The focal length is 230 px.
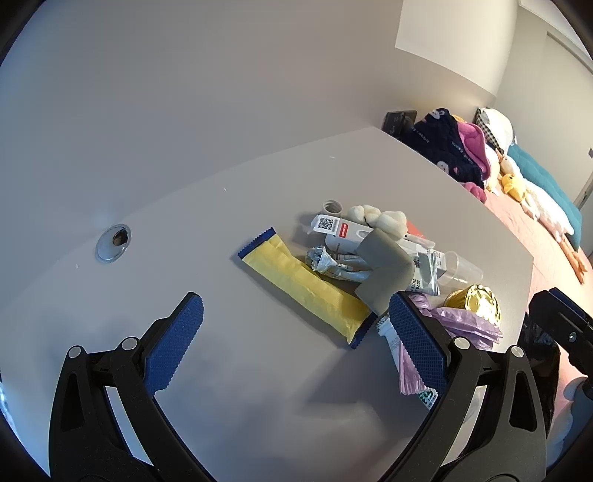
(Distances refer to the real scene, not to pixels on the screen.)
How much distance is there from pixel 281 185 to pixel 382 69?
1.129 ft

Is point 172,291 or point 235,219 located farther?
point 235,219

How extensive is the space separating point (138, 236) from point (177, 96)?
17.8 cm

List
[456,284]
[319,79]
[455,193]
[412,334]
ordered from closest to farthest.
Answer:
[412,334] < [456,284] < [319,79] < [455,193]

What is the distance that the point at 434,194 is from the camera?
1.125 ft

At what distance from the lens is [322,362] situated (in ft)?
0.578

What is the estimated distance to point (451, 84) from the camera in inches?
23.10

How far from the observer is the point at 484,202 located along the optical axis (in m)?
0.435

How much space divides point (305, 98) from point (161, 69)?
0.229 m

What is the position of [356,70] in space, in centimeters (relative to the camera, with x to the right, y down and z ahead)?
(11.0, -30.6, 32.9)

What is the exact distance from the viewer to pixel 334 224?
0.796 feet

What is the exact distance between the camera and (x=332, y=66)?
0.979 ft

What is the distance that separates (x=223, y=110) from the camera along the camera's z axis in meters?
0.256

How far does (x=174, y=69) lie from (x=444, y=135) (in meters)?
0.604

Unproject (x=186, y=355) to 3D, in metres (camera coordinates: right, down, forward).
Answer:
(-0.099, 0.107, 0.167)

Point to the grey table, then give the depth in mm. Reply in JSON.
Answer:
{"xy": [185, 230], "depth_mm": 253}

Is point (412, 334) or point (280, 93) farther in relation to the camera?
point (280, 93)

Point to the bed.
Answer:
(519,223)

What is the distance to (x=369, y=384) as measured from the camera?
0.164 meters

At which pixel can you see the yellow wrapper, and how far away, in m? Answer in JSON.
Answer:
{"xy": [300, 282], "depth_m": 0.198}
